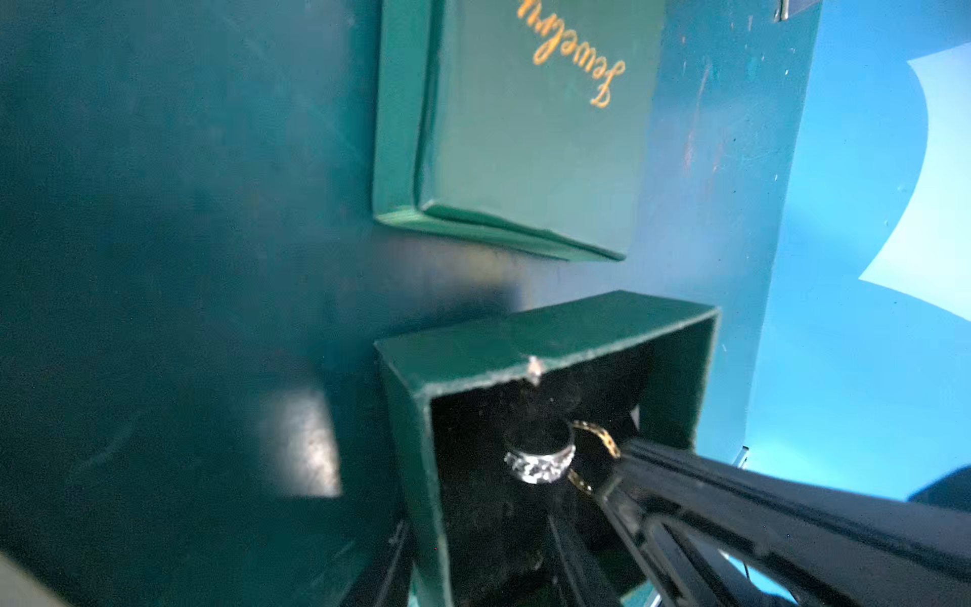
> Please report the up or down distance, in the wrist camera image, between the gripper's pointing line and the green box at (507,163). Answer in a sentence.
I'd say 84 mm up.
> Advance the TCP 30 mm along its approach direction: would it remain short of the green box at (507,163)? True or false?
False
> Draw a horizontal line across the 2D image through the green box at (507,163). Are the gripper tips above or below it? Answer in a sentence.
The gripper tips appear below the green box at (507,163) in the 2D image.
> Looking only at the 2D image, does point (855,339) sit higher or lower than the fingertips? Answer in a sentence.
Point (855,339) is higher in the 2D image.
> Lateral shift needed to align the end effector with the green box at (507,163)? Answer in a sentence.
I'd say 5 mm right.
